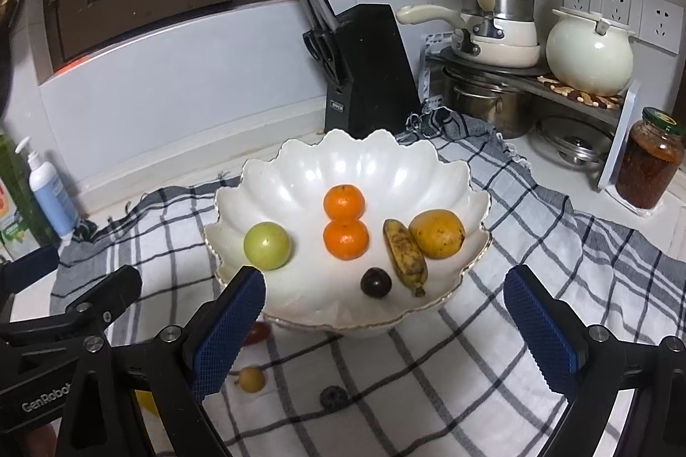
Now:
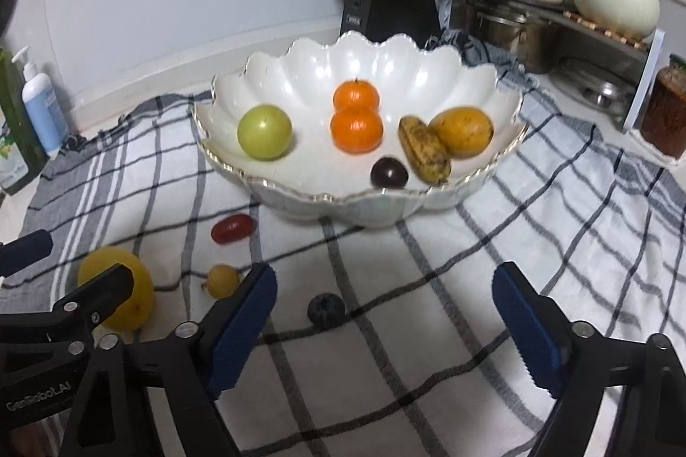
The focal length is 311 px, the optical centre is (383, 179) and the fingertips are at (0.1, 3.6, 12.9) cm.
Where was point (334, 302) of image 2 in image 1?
[340, 393]
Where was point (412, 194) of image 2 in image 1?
[395, 320]
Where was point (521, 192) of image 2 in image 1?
[492, 281]
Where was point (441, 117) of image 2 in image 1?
[418, 224]
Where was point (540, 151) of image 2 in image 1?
[512, 234]
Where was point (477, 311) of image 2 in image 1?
[450, 390]
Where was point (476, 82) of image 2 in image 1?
[450, 179]
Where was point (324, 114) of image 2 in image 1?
[317, 216]
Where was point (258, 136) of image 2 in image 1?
[263, 254]
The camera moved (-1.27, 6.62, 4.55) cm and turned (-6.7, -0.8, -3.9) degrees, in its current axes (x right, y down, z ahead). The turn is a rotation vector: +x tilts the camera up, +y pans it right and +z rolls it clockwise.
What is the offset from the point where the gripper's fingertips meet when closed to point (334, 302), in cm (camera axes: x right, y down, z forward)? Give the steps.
Same point in image 1: (340, 393)
Lens distortion: too large to triangulate
Depth by eye ≈ 16.4 cm
Right of the camera ≈ -2.8 cm
Down from the camera ≈ 6.9 cm
Offset = (right, down, depth) - fingertips = (-2.8, 6.9, 16.4) - (0.1, 3.6, 12.9) = (-2.9, 3.3, 3.5) cm
Would closing now pinch that exact spot? no
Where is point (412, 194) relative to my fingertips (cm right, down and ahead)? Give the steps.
Same point in image 1: (395, 320)
Lens distortion: too large to triangulate
Depth by eye ≈ 15.6 cm
Right of the camera = (x - centre x) · depth / focal length = (412 - 383) · 15.6 / 311 = 1.5 cm
Down from the camera = (y - centre y) · depth / focal length = (194 - 179) · 15.6 / 311 = 0.8 cm
Offset = (right, down, depth) - fingertips = (1.5, 0.8, 15.6) - (0.1, 3.6, 12.9) = (1.4, -2.8, 2.7) cm
Would closing now pinch that exact spot? no
